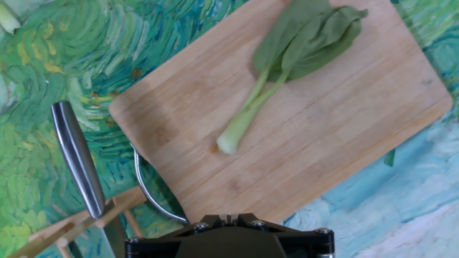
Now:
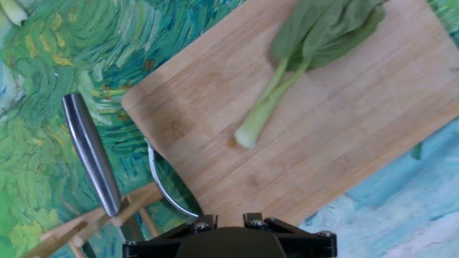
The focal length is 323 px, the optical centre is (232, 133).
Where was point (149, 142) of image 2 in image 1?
[135, 148]
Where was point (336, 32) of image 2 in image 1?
[314, 46]
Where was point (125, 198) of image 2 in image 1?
[111, 201]
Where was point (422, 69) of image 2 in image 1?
[393, 81]
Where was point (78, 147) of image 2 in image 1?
[64, 151]
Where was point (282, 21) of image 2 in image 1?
[263, 34]
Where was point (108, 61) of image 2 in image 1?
[97, 70]
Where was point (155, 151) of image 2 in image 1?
[140, 156]
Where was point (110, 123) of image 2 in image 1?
[98, 129]
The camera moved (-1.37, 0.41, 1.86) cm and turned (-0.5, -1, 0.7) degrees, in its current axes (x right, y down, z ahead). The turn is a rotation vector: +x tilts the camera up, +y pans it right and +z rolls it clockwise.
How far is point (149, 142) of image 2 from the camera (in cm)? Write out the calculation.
Same point in image 1: (135, 148)
Lens distortion: small
Corrected for the turn = (135, 148) rotated by (0.5, 1, -0.7) degrees = (141, 146)
Disparity in x = 141 - 149 = -8 px, too small to triangulate
Depth ~ 37.1 cm
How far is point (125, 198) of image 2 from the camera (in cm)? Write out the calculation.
Same point in image 1: (111, 201)
Lens distortion: small
Corrected for the turn = (111, 201) rotated by (0.5, 1, -0.7) degrees = (118, 199)
Disparity in x = 118 - 125 = -7 px, too small to triangulate
Depth ~ 36.1 cm
